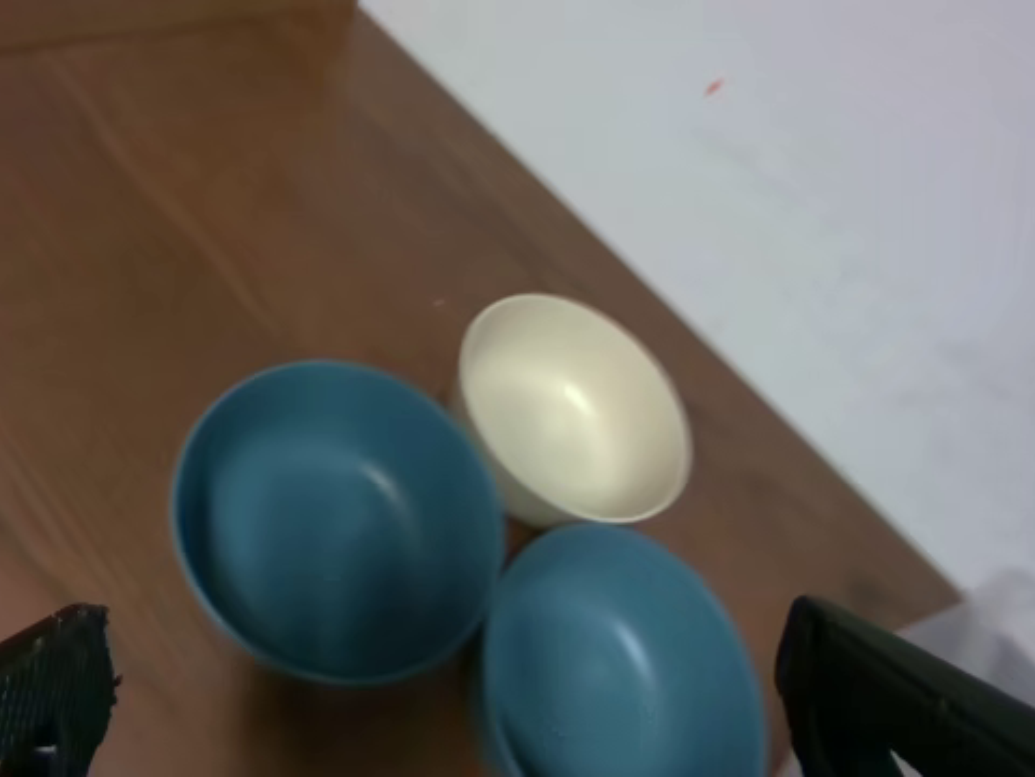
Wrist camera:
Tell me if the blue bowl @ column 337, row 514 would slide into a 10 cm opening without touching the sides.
no
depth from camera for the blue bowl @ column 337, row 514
approximately 16.1 in
